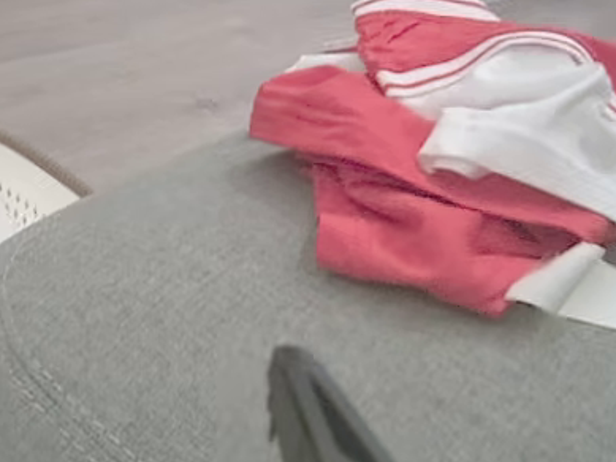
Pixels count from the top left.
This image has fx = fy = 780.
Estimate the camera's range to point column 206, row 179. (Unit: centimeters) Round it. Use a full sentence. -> Point column 206, row 179 has a depth from the camera of 32 centimeters.
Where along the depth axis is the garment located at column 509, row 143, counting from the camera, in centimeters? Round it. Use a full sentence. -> Along the camera's viewing axis, the garment located at column 509, row 143 is 29 centimeters out.
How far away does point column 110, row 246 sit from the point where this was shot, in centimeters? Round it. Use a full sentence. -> The estimated depth of point column 110, row 246 from the camera is 27 centimeters.
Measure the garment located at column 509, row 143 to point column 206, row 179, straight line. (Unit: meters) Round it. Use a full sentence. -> From the garment located at column 509, row 143 to point column 206, row 179 it is 0.11 meters.
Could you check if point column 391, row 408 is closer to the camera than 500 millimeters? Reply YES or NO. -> YES
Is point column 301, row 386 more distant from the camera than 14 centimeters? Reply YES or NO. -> NO
